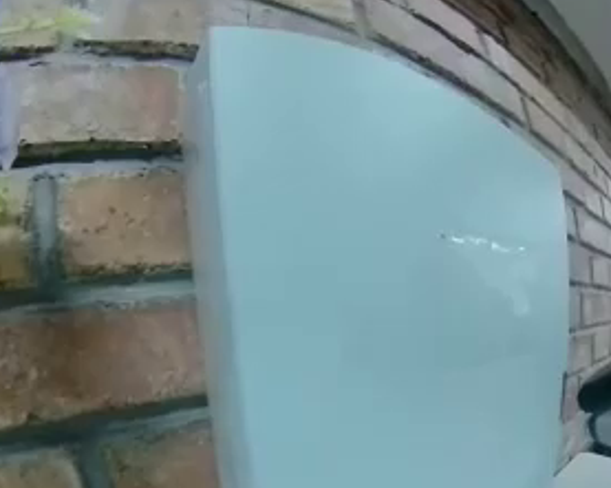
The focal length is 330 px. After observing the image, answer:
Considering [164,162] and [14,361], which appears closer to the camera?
[14,361]

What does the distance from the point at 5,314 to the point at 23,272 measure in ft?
0.062

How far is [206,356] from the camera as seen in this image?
14.6cm

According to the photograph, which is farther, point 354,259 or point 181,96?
point 181,96

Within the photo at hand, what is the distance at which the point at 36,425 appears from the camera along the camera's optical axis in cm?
10.2

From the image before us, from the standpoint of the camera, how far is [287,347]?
0.094 m

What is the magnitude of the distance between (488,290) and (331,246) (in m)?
0.081

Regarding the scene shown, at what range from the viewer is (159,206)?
0.506 ft

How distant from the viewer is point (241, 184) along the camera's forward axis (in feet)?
0.336

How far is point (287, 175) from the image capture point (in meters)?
0.120

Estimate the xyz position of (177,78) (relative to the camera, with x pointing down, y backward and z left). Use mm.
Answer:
(-89, -175, 64)

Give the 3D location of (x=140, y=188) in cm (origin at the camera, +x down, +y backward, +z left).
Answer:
(-2.9, -15.2, 7.5)

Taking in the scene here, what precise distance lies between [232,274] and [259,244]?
0.012 m

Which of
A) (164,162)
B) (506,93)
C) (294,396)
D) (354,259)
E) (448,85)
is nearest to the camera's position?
(294,396)

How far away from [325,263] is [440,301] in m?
0.049

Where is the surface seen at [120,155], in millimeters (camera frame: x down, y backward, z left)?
(-45, -151, 83)

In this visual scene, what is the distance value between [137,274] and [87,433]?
0.074 meters

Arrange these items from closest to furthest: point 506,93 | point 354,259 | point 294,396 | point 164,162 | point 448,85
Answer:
point 294,396, point 354,259, point 164,162, point 448,85, point 506,93

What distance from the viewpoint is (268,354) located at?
9.2cm

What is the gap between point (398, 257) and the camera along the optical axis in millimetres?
118

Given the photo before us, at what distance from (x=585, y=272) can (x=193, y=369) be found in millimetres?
540

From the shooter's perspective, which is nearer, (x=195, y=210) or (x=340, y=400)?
(x=340, y=400)

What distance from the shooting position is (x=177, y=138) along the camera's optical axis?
16.7 centimetres
